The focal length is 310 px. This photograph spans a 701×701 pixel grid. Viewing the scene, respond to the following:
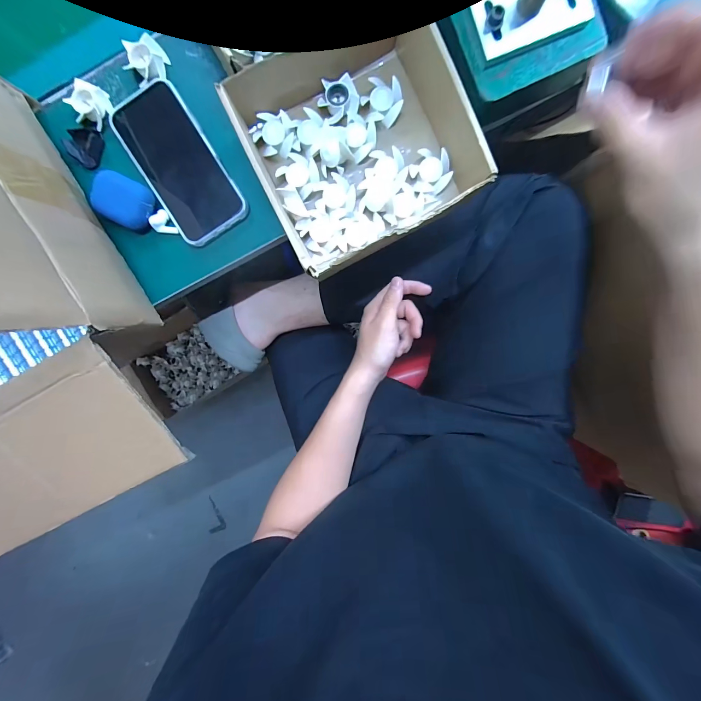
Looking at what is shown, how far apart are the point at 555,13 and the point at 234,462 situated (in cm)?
151.7

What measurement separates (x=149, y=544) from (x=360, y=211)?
151.8 cm

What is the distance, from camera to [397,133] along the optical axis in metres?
0.344

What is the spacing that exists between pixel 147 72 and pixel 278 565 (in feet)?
1.772

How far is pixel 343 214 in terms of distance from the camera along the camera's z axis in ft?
1.105

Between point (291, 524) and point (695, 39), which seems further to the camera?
point (291, 524)

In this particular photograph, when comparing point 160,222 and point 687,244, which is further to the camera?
point 160,222

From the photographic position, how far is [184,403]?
3.348 feet

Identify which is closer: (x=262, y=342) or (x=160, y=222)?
(x=160, y=222)

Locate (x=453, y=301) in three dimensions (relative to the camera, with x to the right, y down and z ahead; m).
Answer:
(0.143, -0.069, 0.424)

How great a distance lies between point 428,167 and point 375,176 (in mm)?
58

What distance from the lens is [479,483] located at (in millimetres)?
317

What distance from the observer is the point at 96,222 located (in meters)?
0.331

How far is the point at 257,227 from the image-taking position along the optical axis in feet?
1.360

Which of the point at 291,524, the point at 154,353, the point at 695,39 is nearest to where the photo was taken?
the point at 695,39

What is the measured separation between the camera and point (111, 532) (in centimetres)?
121.3

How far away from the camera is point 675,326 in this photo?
262mm

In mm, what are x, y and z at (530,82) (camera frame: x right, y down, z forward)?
(174, -259, 295)

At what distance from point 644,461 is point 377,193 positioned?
60.0cm

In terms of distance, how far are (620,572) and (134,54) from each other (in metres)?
0.631

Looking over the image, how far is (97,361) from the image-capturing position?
259 millimetres

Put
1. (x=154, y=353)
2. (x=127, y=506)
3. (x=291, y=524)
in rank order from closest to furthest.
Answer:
(x=291, y=524) → (x=154, y=353) → (x=127, y=506)

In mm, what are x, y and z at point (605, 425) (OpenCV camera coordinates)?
(457, 134, 547)
